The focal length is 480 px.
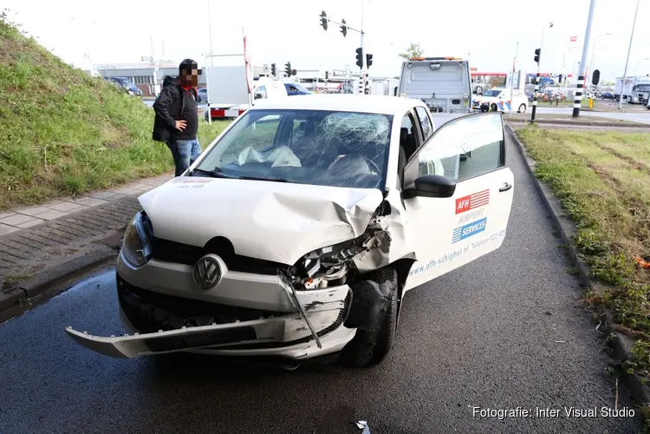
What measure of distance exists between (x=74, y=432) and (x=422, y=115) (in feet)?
12.8

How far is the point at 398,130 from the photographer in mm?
3854

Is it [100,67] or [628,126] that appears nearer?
[628,126]

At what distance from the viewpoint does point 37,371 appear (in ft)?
10.8

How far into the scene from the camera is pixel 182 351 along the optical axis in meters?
2.77

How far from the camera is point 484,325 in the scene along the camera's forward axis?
399cm

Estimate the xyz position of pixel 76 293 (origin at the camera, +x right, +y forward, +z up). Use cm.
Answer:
(-231, 449, -71)

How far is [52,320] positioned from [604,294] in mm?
4683

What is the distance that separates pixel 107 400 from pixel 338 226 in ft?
5.84

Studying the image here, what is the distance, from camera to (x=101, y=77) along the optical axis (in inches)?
506

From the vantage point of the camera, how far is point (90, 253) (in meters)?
5.25

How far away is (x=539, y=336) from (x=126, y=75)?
261 ft

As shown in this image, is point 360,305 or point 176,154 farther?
point 176,154

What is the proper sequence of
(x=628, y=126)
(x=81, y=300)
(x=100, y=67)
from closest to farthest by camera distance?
(x=81, y=300), (x=628, y=126), (x=100, y=67)

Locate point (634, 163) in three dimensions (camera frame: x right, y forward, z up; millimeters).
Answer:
(7041, 10969, 1211)

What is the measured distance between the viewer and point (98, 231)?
5.95 meters

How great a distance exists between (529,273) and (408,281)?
222 centimetres

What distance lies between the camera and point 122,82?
36750 mm

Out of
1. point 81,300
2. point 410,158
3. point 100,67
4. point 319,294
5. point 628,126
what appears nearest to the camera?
point 319,294

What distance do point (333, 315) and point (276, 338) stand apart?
0.34 metres

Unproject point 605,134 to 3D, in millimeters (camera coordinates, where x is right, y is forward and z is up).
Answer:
(10021, 17250, 2927)

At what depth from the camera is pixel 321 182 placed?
3455 millimetres

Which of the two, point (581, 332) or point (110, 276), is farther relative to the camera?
point (110, 276)
